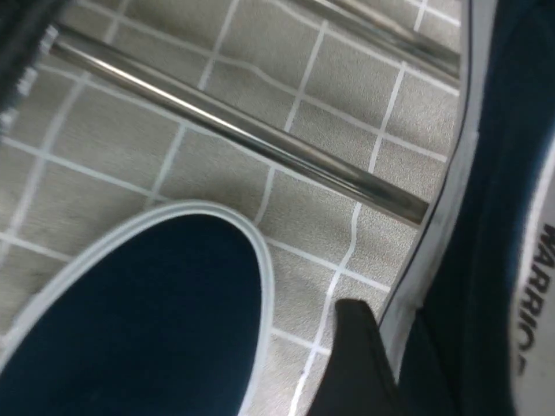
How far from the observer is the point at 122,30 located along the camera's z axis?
0.780 feet

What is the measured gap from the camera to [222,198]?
0.776 feet

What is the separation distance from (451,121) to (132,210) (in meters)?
0.165

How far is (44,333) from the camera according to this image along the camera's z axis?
0.206m

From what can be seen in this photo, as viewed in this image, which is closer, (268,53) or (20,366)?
(20,366)

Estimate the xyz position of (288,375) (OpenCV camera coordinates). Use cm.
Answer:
(0.5, 7.4, 23.1)

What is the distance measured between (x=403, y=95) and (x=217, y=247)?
12.3 cm

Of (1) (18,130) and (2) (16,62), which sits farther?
(1) (18,130)

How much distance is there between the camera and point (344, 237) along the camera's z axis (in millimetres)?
248

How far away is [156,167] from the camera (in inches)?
9.12

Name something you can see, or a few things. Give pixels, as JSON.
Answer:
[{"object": "shoe", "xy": [494, 173]}]

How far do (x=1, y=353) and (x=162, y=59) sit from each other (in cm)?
14.3

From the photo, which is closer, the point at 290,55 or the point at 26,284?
the point at 26,284

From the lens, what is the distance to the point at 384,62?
0.269 meters

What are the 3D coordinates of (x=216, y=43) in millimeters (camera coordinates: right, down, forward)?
(-29, -78, 248)

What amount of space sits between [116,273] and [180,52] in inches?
4.15

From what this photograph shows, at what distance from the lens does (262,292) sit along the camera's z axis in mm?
232

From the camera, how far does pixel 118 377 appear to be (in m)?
0.209
